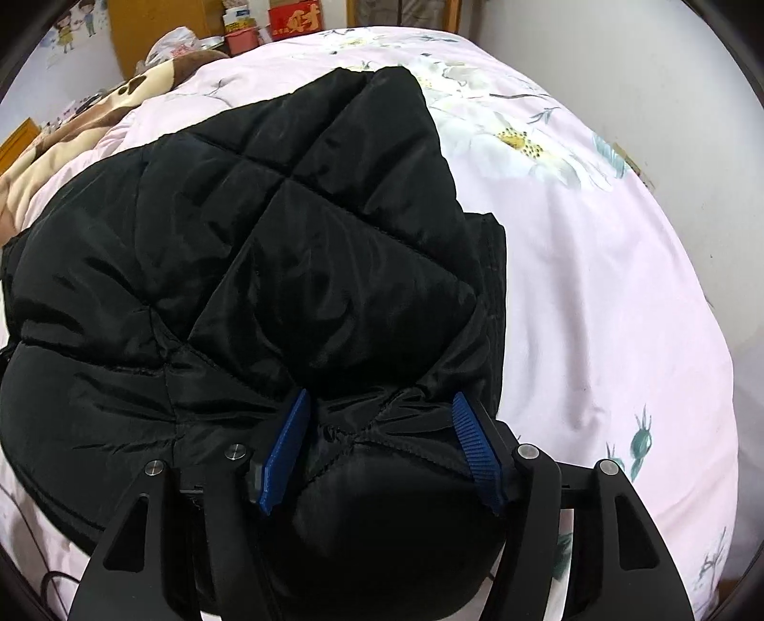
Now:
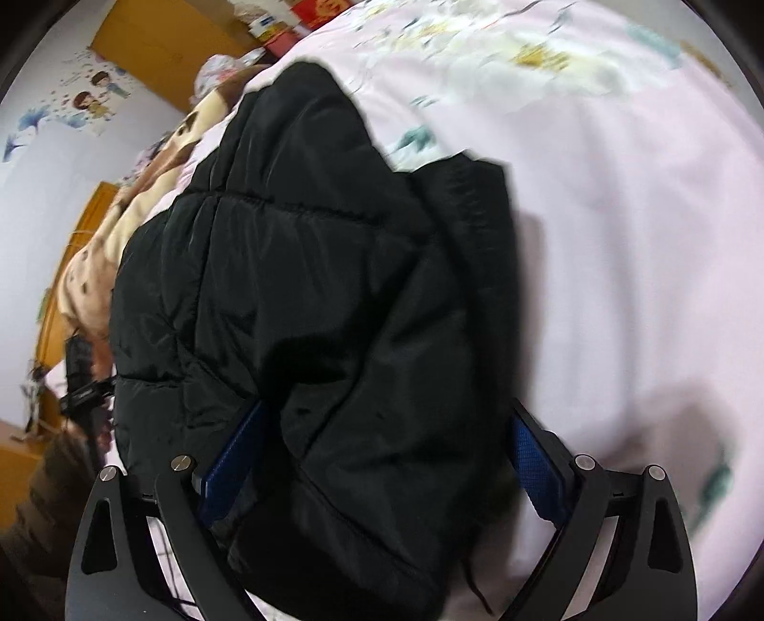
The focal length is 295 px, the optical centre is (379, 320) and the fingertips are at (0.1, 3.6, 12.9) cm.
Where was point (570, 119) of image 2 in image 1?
[542, 198]
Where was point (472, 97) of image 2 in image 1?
[458, 155]
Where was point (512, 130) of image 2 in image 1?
[491, 192]
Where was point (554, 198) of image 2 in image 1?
[520, 251]
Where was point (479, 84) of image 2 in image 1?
[469, 147]
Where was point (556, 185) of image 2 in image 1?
[522, 241]
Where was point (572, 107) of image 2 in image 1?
[545, 190]
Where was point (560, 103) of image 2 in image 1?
[534, 184]
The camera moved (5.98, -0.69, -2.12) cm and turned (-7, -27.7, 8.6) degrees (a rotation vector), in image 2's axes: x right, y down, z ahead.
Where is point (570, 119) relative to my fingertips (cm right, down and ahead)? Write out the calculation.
Same point in image 1: (542, 198)
Lens distortion: noticeable, but triangulation still works here
Without the rotation = (542, 198) rotated by (7, 27.7, -8.6) degrees = (815, 6)
Shift in x = 815 - 570 = 245 px
Pixels from centre = 815 - 379 = 436 px
Depth = (focal length · move right - pixels from centre · move ahead) / shift = (295 · 5.98 - 436 · (-2.12)) / 245 = (1764.1 - (-924.32)) / 245 = 2688.42 / 245 = 11.0 cm
Right of the camera ≈ 10.8 cm
Down from the camera ≈ -11.3 cm
Offset = (right, down, depth) - fingertips = (10.8, -11.3, 11.0) - (0.1, 3.6, 12.9) = (10.7, -14.9, -1.9) cm
Between the fingers? no
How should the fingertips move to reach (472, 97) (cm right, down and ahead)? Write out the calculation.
Same point in image 1: (458, 155)
Lens distortion: too large to triangulate
Depth ≈ 16.0 cm
Right of the camera ≈ 6.8 cm
Down from the camera ≈ -16.1 cm
Offset = (right, down, depth) - fingertips = (6.8, -16.1, 16.0) - (0.1, 3.6, 12.9) = (6.7, -19.7, 3.1) cm
Between the fingers? no
